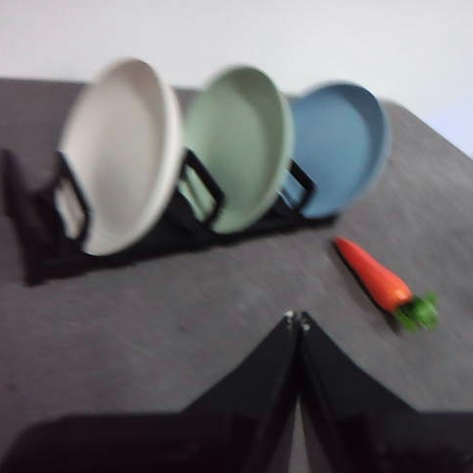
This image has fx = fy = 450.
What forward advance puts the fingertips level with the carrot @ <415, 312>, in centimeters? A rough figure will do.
35 cm.
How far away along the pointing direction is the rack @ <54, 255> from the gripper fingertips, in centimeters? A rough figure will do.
29 cm.
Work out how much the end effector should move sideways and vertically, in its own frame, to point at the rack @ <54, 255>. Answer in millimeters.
Left 234 mm, then down 98 mm.
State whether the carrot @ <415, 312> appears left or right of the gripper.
Right.
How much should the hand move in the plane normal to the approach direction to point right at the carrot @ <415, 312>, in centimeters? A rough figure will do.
Right 14 cm, then down 20 cm.
